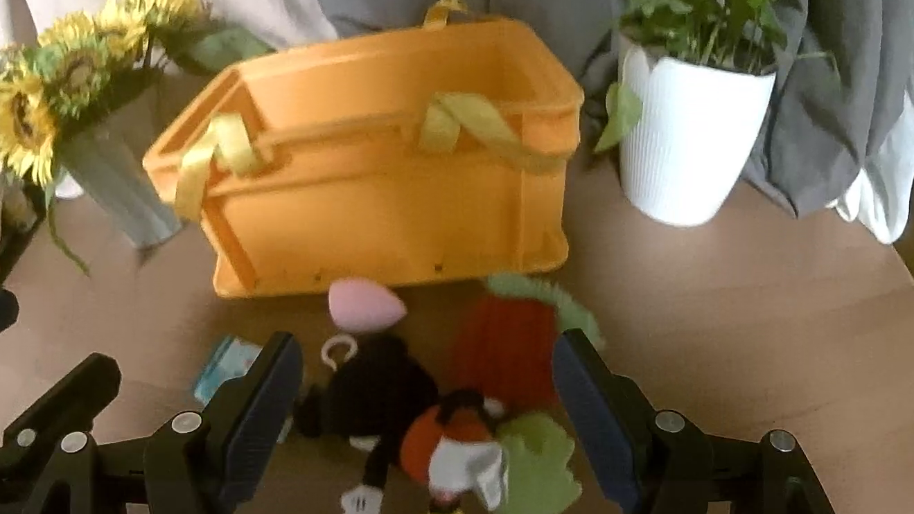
> Please work out how wide the pink soft egg is.
(A) 24 mm
(B) 52 mm
(B) 52 mm
> In this image, which is closer: the black mouse plush or the white potted plant?
(A) the white potted plant
(B) the black mouse plush
(B) the black mouse plush
